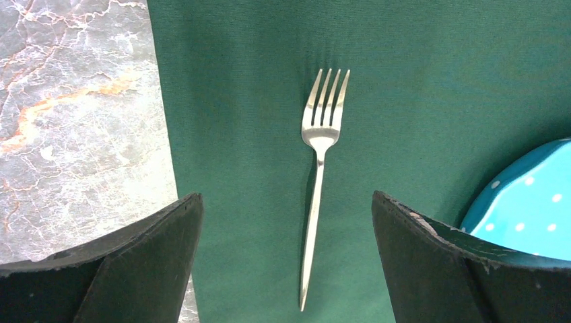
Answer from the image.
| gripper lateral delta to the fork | right 0.023 m |
